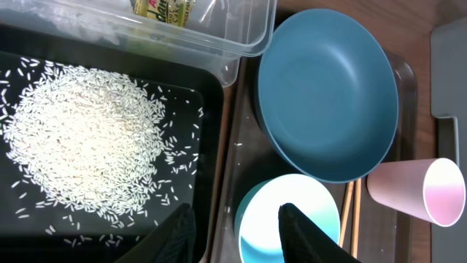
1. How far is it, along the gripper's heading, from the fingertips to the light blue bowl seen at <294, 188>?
14.8 centimetres more.
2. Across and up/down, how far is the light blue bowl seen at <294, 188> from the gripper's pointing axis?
It's 6.9 centimetres right and 10.9 centimetres down in the gripper's frame.
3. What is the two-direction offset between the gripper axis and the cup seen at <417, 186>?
The sideways and vertical offset from the gripper's axis to the cup seen at <417, 186> is 20.6 centimetres right and 9.9 centimetres down.
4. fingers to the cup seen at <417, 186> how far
Around 26.8 centimetres, I'd say.
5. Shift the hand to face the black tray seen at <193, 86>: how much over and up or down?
Approximately 4.5 centimetres left and 0.3 centimetres up.
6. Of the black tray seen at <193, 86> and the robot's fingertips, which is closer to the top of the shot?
The black tray seen at <193, 86> is nearer the top of the shot than the robot's fingertips.
